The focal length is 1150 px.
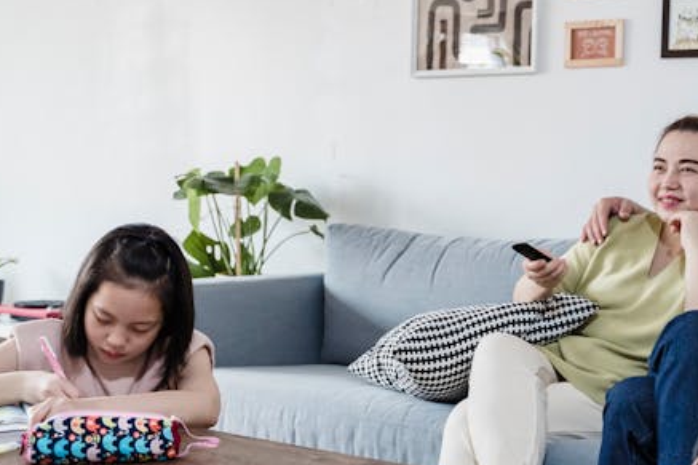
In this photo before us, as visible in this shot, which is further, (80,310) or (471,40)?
(471,40)

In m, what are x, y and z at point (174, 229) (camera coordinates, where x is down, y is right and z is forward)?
(-0.01, -0.62, 4.18)

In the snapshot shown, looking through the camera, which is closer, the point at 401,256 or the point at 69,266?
the point at 401,256

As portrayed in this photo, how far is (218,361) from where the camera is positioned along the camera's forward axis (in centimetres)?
305

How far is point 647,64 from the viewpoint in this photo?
10.1ft

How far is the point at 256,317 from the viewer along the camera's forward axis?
3.13m

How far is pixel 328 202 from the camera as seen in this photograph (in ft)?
12.4

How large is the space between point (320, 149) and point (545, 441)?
189 cm

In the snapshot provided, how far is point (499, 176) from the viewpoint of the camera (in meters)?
3.40

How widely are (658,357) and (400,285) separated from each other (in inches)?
48.8

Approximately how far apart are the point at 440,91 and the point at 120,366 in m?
1.75

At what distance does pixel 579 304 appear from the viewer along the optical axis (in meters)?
2.42

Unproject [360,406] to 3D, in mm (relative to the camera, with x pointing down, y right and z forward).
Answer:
(382, 25, 2519)

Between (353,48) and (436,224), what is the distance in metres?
0.65

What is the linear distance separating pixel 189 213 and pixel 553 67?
52.1 inches

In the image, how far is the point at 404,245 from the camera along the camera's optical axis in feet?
10.5

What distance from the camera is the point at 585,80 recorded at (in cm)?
321

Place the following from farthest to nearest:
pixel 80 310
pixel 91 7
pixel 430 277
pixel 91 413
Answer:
pixel 91 7
pixel 430 277
pixel 80 310
pixel 91 413

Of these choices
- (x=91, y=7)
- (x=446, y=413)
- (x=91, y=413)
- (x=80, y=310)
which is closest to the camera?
(x=91, y=413)

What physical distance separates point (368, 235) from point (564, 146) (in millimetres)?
616

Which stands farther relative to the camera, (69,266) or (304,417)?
(69,266)

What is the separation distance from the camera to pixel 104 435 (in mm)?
1621

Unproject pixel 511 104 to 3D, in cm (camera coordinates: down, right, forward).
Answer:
(-38, 48, 337)
